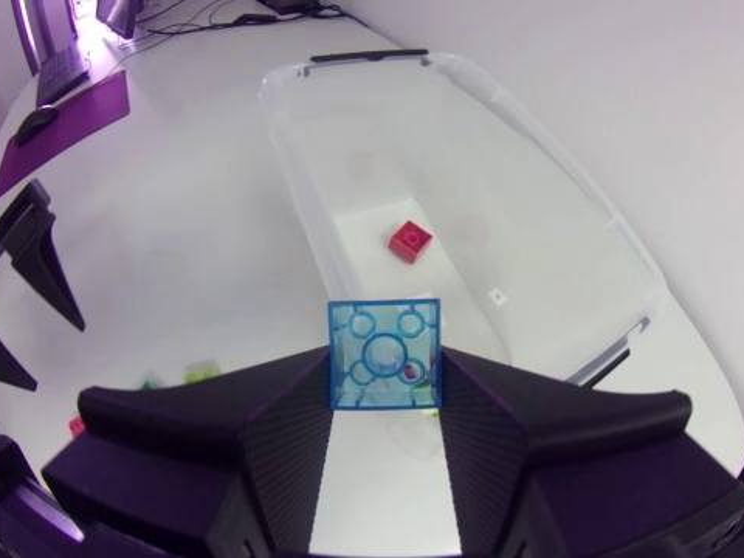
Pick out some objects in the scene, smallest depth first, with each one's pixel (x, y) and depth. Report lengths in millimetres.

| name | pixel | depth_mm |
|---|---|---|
| red toy block | [409, 239] | 361 |
| clear plastic bin | [422, 175] | 387 |

